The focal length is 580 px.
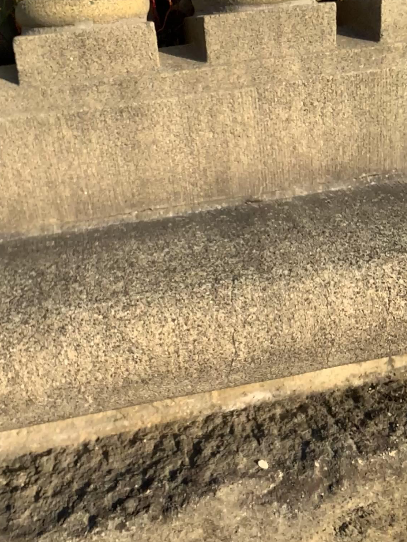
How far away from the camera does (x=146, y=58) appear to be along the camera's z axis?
79 centimetres

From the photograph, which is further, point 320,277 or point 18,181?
point 18,181

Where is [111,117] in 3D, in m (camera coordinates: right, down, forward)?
(-0.13, -0.21, 0.79)

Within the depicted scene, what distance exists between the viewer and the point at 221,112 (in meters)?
0.81

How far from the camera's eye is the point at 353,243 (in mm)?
743

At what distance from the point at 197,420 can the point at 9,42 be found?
0.66 meters

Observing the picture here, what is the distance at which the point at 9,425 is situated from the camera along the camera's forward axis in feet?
2.15

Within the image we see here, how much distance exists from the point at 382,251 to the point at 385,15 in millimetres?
365

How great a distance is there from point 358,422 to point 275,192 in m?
0.36

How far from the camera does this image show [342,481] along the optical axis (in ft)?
2.53

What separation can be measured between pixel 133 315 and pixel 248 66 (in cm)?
40

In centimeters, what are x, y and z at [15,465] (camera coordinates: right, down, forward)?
(-26, 27, 80)

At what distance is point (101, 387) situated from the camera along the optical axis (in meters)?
0.65

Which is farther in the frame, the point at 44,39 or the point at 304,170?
the point at 304,170

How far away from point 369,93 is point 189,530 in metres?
0.66

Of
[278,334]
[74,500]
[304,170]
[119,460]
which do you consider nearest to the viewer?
[278,334]

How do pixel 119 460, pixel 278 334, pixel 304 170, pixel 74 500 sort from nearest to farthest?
pixel 278 334 < pixel 74 500 < pixel 119 460 < pixel 304 170

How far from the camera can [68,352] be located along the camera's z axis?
64 cm

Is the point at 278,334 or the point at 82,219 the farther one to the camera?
the point at 82,219

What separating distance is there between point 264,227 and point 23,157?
343mm

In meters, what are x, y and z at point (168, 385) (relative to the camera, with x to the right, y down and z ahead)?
(-0.04, 0.13, 0.67)

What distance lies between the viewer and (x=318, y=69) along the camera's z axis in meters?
0.82

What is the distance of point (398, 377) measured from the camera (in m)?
0.89
